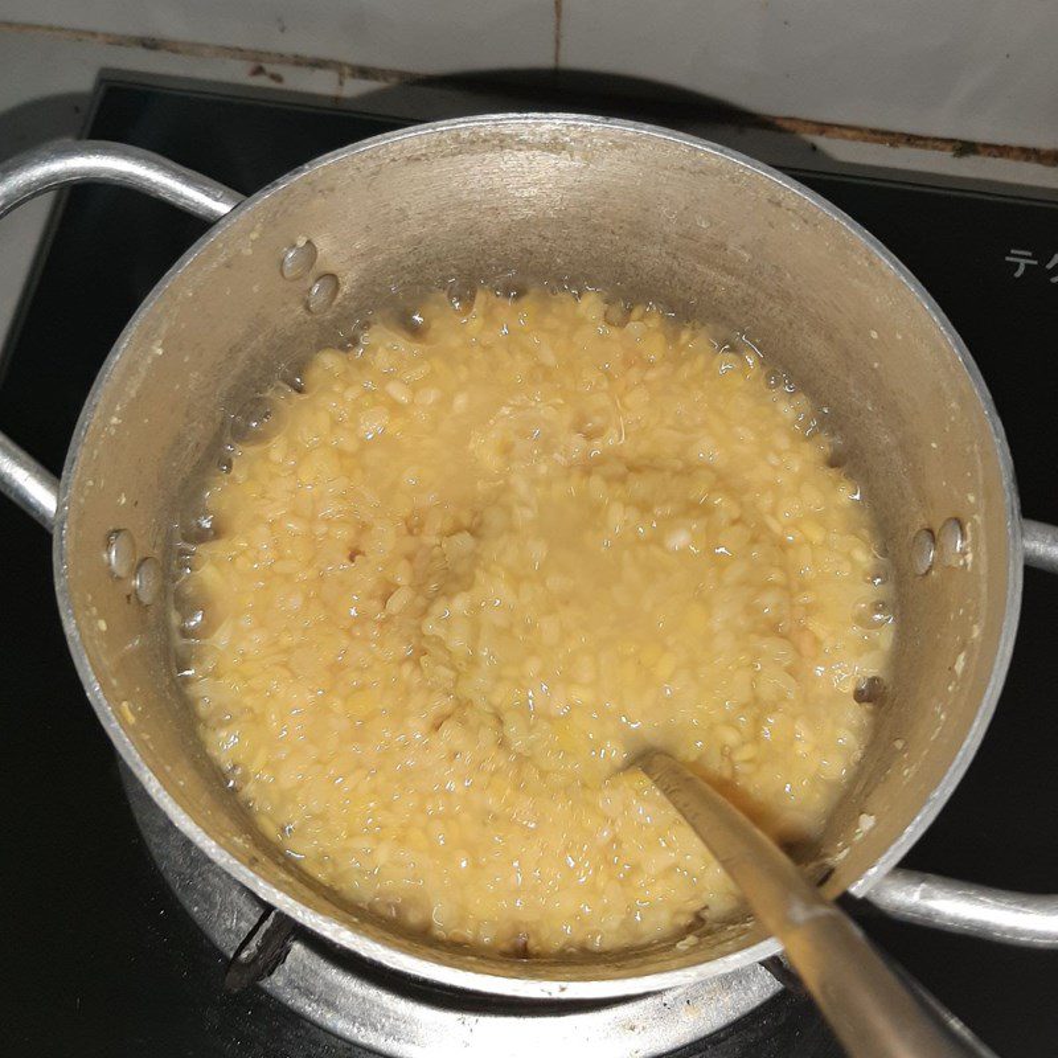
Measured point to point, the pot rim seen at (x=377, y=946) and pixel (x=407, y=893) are 50 mm apart.
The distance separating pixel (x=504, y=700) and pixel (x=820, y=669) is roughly 78 mm.
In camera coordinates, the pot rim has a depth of 315 mm.
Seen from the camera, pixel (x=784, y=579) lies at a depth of 383 mm.
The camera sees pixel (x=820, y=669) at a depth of 381 mm.
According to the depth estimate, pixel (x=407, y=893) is 364 mm from the camera.
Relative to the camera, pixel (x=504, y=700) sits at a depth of 371 mm.
